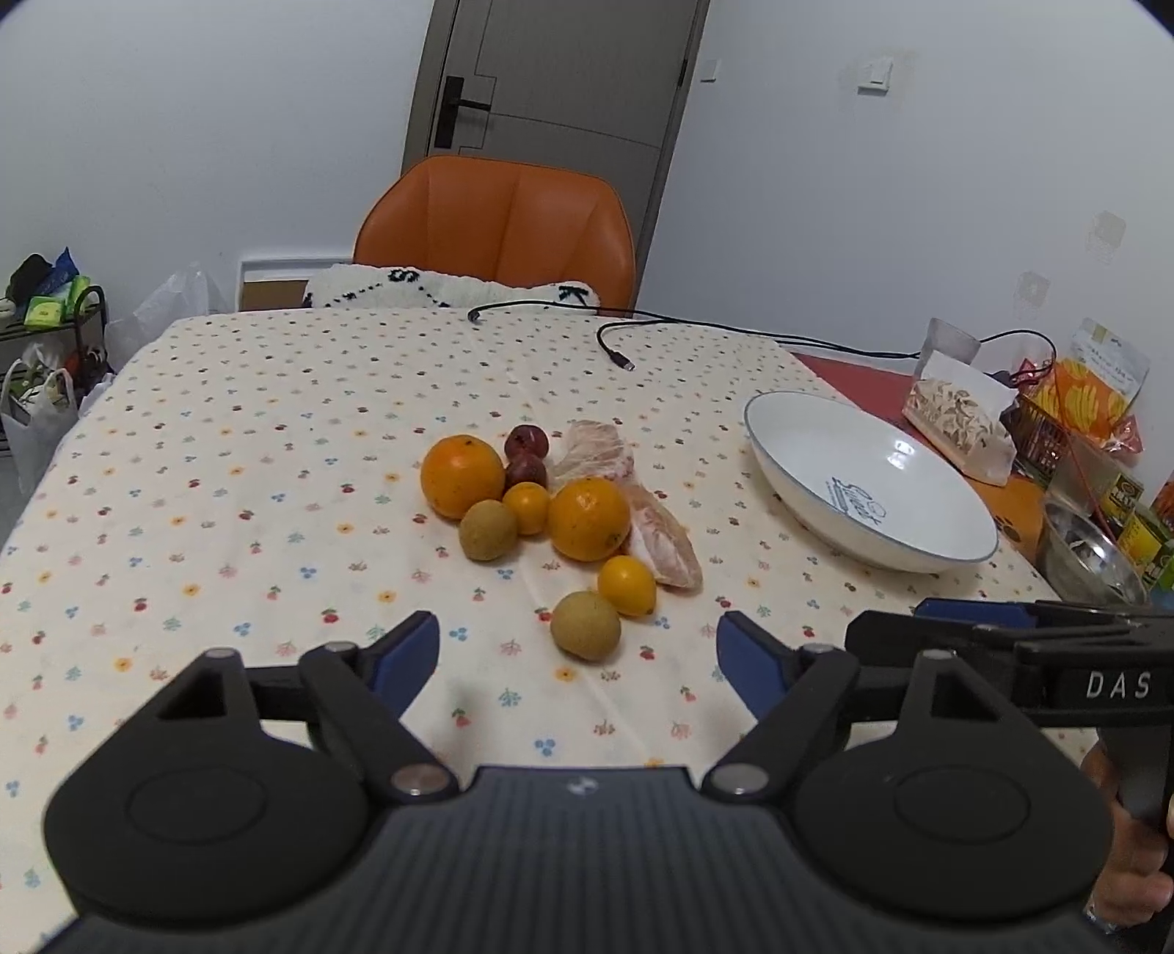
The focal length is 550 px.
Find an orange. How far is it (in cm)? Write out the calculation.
Pixel: (462, 472)
Endpoints: (423, 492), (497, 456)
Size in pixels = sqrt((497 - 423)^2 + (492 - 456)^2) = 82 px
Actual size ≈ 4.0 cm
Distance from the camera = focal length * actual size / size in pixels = 550 * 4.0 / 82 = 26.8 cm
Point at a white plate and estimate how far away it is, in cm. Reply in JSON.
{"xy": [858, 481], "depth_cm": 38.6}
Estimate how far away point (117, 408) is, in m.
0.275
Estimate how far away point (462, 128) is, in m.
1.370
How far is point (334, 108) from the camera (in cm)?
119.3
